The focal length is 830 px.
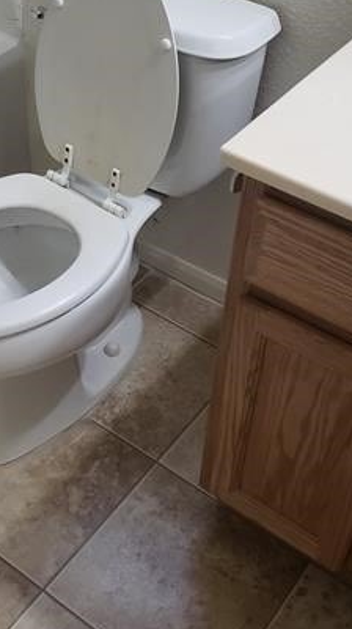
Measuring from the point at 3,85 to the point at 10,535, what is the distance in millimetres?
969

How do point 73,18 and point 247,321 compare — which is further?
point 73,18

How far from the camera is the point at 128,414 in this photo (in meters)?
1.70

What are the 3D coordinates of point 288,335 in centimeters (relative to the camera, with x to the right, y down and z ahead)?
(15, 3, 107)

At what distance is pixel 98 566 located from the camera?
1.46m

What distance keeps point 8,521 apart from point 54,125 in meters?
0.74

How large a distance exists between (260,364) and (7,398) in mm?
596

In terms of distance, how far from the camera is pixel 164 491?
61.7 inches

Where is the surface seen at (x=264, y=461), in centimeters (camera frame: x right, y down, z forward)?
(13, 22, 126)

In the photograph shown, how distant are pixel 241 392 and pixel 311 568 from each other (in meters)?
0.46

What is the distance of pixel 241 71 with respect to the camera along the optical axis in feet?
4.54

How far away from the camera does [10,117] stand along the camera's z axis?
1888 mm

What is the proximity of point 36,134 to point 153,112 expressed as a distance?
0.64 meters

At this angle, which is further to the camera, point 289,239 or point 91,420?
point 91,420

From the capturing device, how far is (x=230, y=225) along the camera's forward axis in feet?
5.79

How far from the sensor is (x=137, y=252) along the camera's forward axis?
6.53 feet

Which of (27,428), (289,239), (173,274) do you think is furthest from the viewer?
(173,274)

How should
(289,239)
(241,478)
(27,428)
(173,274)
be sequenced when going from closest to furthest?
(289,239) < (241,478) < (27,428) < (173,274)

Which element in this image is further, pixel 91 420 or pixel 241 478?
pixel 91 420

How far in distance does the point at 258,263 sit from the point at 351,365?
6.8 inches

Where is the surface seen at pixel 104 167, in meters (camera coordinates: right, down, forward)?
(-0.13, -0.27, 1.51)

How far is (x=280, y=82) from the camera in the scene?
4.90 feet

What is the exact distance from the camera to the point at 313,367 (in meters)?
1.08
